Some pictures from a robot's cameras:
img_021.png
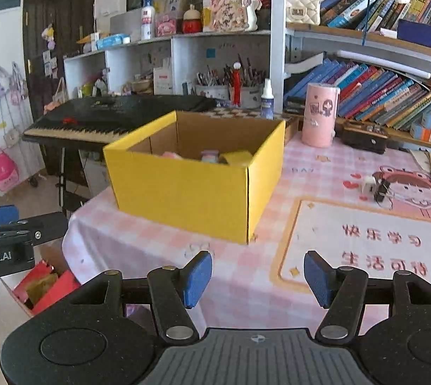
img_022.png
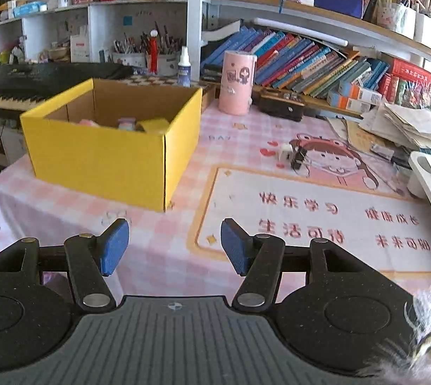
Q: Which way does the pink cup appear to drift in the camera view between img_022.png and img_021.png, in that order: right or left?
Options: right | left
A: right
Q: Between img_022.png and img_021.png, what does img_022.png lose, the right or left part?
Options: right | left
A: left
